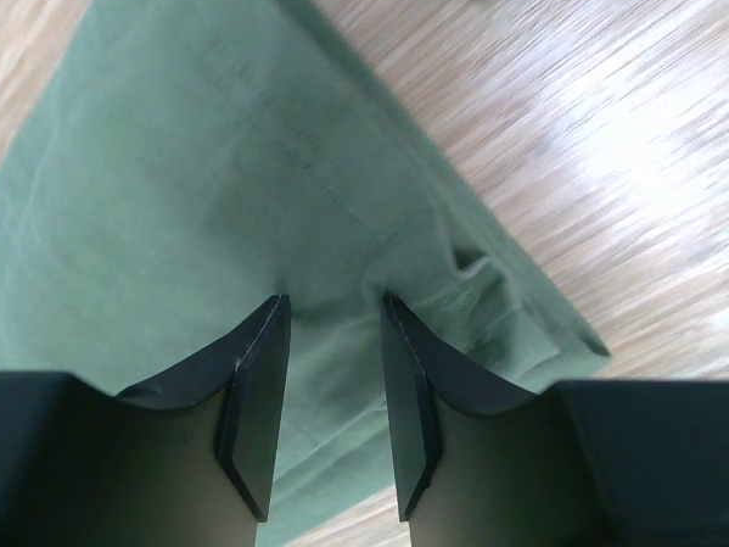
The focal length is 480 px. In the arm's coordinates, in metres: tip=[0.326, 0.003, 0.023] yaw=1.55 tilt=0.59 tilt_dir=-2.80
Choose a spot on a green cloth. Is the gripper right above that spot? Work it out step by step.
Green cloth: at (211, 160)
Where the gripper would land: (338, 302)
Gap right in the picture: about -0.040 m
Gap up in the picture: about 0.045 m
Picture right, in the arm's axes = (cos(yaw), sin(yaw)) = (cos(1.55), sin(1.55)) = (0.021, 1.000)
Picture up, in the arm's axes = (-sin(yaw), cos(yaw)) = (-1.000, 0.021)
Move = gap right * picture right + gap up * picture up = -0.040 * (0.021, 1.000) + 0.045 * (-1.000, 0.021) = (-0.046, -0.039) m
Goal = tip + move = (0.326, 0.003) + (-0.046, -0.039) = (0.280, -0.036) m
Length of the move = sqrt((-0.046)^2 + (-0.039)^2) = 0.060 m
Lined up (within 0.02 m)? 0.060 >= 0.02, so no
